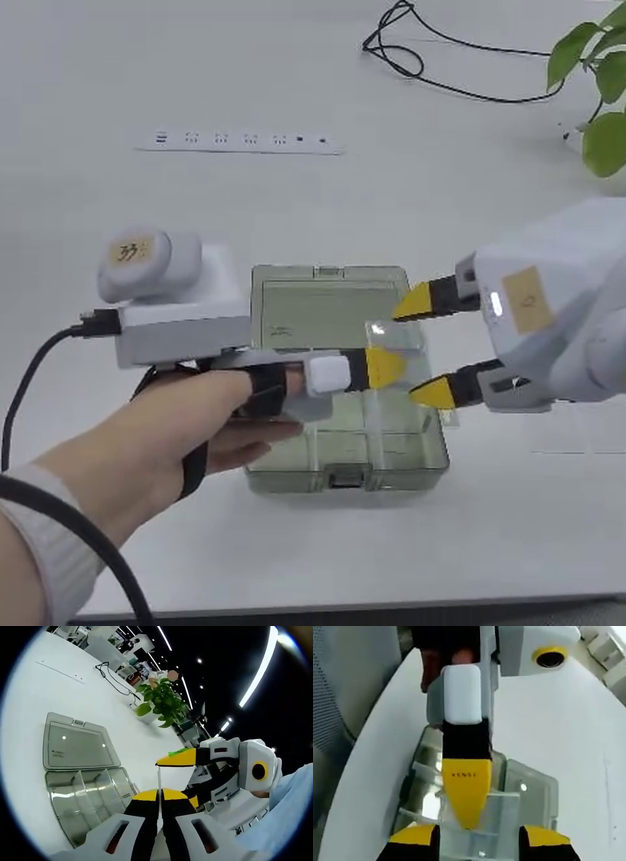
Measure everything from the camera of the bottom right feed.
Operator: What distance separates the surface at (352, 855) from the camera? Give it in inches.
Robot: 6.6 inches
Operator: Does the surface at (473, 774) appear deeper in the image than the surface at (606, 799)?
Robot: nope
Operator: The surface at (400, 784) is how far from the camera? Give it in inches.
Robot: 9.1 inches
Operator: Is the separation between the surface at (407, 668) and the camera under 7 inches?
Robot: nope
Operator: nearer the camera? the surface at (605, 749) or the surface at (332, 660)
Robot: the surface at (332, 660)
